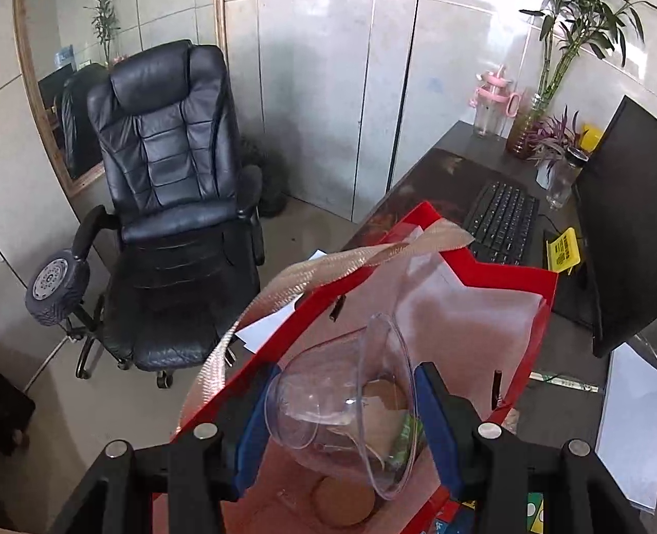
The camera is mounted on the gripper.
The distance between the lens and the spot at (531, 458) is 58 millimetres.
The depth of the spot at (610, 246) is 367 millimetres.
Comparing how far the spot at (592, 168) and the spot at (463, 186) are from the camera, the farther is the spot at (463, 186).
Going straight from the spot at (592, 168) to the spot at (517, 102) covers 467 millimetres.
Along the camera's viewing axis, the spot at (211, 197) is 1073 millimetres out.
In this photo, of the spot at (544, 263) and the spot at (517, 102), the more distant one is the spot at (517, 102).
